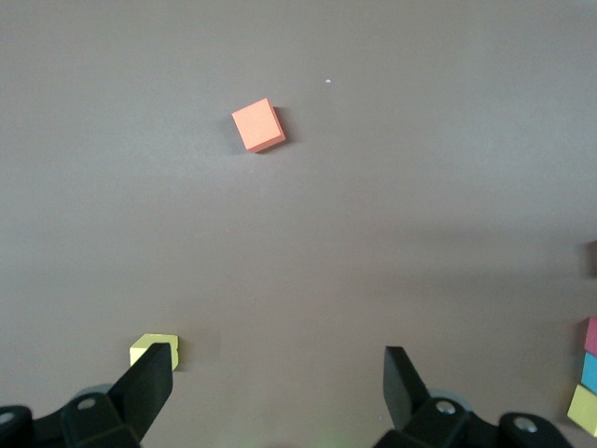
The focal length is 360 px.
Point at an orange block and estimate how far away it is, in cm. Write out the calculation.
Pixel: (256, 120)
Opposite edges: (240, 134), (276, 118)
Size in the image = √((276 - 240)² + (134 - 118)²) = 39 px
Physical size ≈ 6.1 cm
Depth = focal length × physical size / size in the image = 360 × 6.1 / 39 = 56.3 cm
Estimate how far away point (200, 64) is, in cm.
61.0
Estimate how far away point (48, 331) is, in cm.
69.6
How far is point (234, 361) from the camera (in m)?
0.679
